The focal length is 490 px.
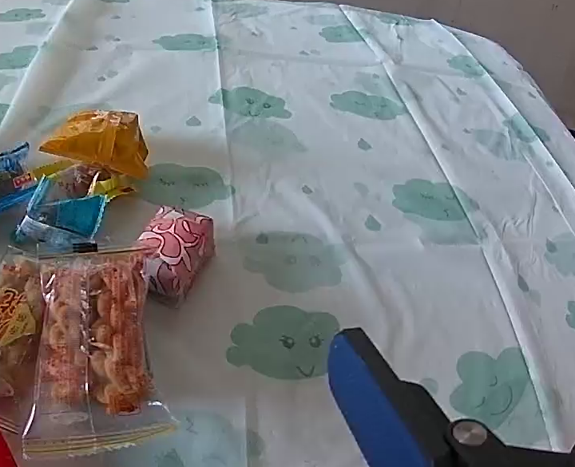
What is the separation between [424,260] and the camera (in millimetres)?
309

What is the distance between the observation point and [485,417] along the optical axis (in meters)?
0.241

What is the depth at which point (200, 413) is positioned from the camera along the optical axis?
21.5 cm

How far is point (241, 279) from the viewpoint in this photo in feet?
0.896

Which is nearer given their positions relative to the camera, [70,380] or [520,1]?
[70,380]

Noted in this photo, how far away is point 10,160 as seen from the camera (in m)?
0.265

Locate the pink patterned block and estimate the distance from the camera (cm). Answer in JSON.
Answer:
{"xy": [179, 252], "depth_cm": 24.4}

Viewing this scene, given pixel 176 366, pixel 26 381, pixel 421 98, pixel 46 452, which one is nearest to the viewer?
pixel 46 452

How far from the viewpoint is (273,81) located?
0.426m

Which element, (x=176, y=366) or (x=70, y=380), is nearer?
(x=70, y=380)

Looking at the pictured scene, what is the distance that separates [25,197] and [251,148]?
16.4 centimetres

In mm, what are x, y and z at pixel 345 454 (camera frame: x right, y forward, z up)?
(32, 215, -103)

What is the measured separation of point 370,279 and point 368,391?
0.195m

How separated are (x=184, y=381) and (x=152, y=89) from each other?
0.260 meters

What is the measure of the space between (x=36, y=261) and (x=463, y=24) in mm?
1351

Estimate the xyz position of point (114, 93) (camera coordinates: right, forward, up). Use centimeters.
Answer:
(-14.0, 37.5, 11.6)

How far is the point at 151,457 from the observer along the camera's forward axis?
195 millimetres

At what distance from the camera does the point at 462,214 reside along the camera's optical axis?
34.8cm
